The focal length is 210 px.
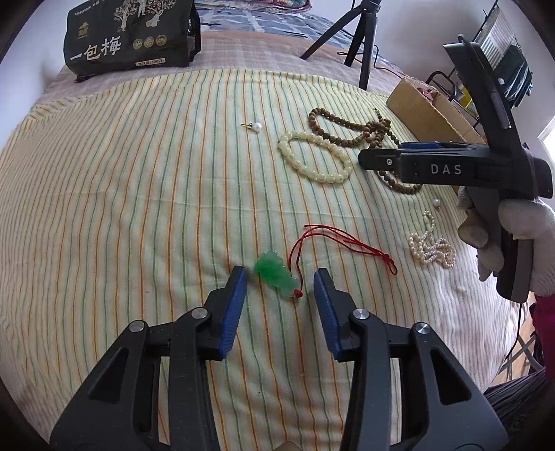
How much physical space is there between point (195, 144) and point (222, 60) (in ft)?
0.64

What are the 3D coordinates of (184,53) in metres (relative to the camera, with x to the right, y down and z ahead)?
(-0.127, -0.223, 0.204)

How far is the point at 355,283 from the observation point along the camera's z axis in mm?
134

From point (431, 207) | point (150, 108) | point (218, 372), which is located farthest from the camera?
point (431, 207)

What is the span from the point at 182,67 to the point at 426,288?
0.38 m

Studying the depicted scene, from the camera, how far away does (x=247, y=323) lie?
0.11 m

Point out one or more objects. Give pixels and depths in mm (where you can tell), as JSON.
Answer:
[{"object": "striped cloth", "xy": [138, 208], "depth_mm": 120}, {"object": "black bag", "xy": [130, 34]}]

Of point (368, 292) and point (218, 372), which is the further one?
point (368, 292)

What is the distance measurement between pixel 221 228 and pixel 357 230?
0.320 feet

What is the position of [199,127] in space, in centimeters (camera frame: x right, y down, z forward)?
(-6.8, -7.9, 16.4)

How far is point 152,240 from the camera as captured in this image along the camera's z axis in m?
0.11

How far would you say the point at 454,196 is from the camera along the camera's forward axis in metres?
0.22

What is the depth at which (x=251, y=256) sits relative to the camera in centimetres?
12.7

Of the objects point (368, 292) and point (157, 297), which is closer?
point (157, 297)

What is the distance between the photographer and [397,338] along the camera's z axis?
0.203 ft

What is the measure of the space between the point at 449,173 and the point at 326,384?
0.501 feet

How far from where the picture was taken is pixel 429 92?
0.28 metres

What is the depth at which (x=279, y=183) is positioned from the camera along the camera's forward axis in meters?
0.16
